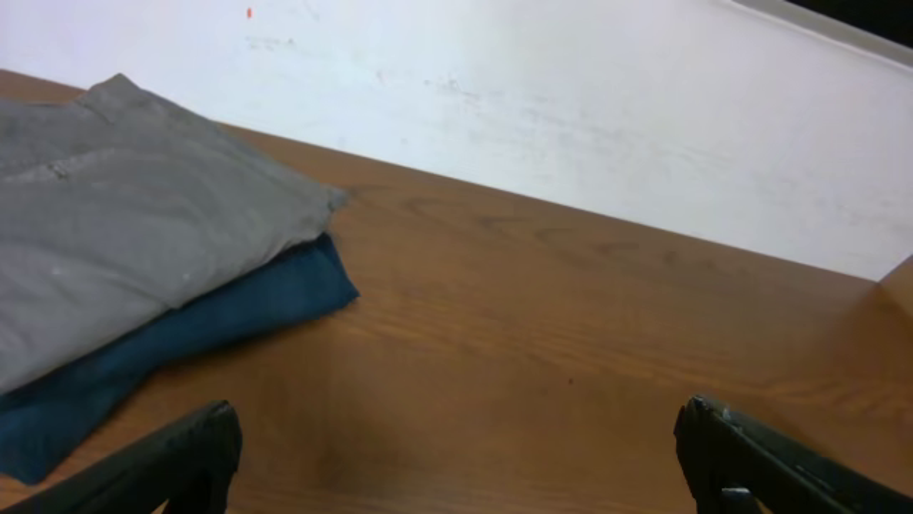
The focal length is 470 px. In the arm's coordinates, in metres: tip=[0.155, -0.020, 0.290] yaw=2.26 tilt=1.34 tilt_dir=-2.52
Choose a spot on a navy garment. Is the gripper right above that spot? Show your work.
Navy garment: at (201, 336)
Going straight down, the gripper lands: below the image
Gap right in the image ≈ -0.125 m
Gap up in the image ≈ 0.169 m
Image right, in the arm's axes = (cos(yaw), sin(yaw)) = (cos(2.26), sin(2.26)) = (-0.636, 0.772)
Image up, in the arm's axes = (-sin(yaw), cos(yaw)) = (-0.772, -0.636)
Move = gap right × image right + gap up × image up = -0.125 × (-0.636, 0.772) + 0.169 × (-0.772, -0.636) = (-0.051, -0.204) m
New position = tip + move = (0.155, -0.020) + (-0.051, -0.204) = (0.104, -0.224) m
Distance to move = √((-0.051)² + (-0.204)²) = 0.210 m
Lined up (within 0.02 m)? 0.210 ≥ 0.02, so no
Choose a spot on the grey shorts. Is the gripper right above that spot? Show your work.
Grey shorts: at (130, 230)
Going straight down, the gripper lands: below the image
Gap right in the image ≈ -0.183 m
Gap up in the image ≈ 0.200 m
Image right, in the arm's axes = (cos(yaw), sin(yaw)) = (cos(2.26), sin(2.26)) = (-0.636, 0.772)
Image up, in the arm's axes = (-sin(yaw), cos(yaw)) = (-0.772, -0.636)
Move = gap right × image right + gap up × image up = -0.183 × (-0.636, 0.772) + 0.200 × (-0.772, -0.636) = (-0.038, -0.268) m
New position = tip + move = (0.155, -0.020) + (-0.038, -0.268) = (0.117, -0.288) m
Distance to move = √((-0.038)² + (-0.268)²) = 0.271 m
Lined up (within 0.02 m)? 0.271 ≥ 0.02, so no
